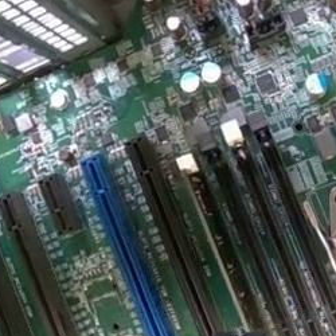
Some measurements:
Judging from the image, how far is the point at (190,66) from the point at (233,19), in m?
0.026 m

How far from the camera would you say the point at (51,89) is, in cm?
23.3 cm

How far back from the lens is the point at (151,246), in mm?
222 mm

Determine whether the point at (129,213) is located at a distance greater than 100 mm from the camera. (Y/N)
Y

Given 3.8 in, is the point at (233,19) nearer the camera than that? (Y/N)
N

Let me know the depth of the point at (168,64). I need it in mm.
223 mm

